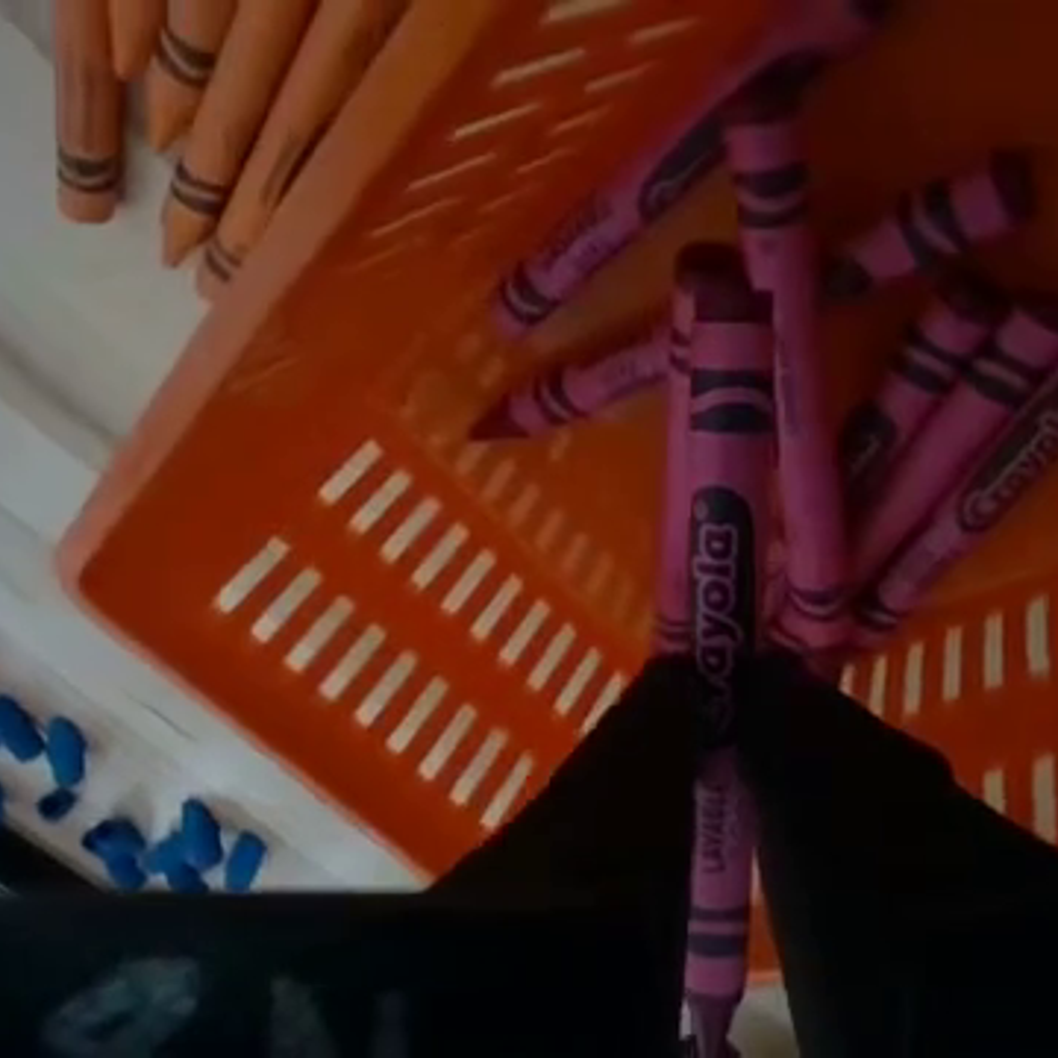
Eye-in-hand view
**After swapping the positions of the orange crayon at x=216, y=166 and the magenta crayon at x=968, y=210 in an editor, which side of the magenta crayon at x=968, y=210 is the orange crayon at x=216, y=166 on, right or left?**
right

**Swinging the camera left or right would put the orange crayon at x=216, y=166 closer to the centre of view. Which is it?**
left

